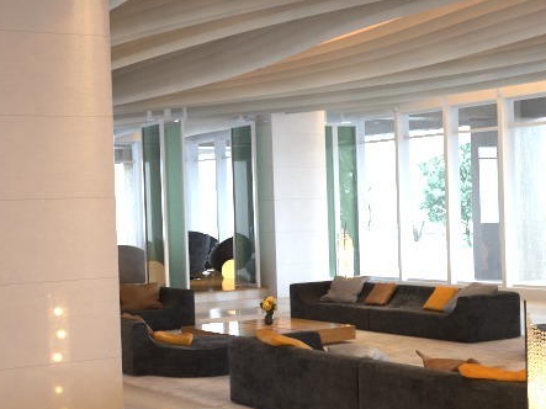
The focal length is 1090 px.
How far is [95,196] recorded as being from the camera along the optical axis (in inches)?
329

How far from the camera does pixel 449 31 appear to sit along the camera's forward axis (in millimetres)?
13082

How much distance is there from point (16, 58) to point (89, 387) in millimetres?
2554

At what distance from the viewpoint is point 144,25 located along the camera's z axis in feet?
34.7

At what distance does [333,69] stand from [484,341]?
462cm

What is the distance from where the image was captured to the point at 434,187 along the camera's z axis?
2110 centimetres

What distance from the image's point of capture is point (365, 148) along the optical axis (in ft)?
74.7

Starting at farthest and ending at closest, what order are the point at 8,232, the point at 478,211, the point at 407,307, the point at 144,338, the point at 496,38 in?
the point at 478,211 > the point at 407,307 > the point at 496,38 > the point at 144,338 > the point at 8,232

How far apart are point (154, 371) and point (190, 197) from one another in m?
17.2

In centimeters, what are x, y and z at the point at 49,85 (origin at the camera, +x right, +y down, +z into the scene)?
(-168, -90, 818)

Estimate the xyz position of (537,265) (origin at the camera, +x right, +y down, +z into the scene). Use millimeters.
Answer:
(4514, 1050, 19005)

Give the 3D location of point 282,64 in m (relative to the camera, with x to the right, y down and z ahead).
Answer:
(0.14, -2.06, 16.23)

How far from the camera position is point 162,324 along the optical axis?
15.5 m

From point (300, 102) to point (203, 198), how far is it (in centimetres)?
941

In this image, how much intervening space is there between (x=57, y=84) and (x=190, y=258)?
15.6 m

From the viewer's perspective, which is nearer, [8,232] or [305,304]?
[8,232]

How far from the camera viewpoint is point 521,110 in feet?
63.1

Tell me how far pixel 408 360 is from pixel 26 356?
5281 millimetres

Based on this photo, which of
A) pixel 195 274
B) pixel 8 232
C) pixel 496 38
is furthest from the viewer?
pixel 195 274

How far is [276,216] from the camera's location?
20.9 meters

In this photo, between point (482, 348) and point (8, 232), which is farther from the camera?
point (482, 348)

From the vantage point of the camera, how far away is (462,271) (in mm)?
20524

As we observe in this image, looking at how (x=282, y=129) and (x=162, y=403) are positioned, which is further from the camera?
(x=282, y=129)
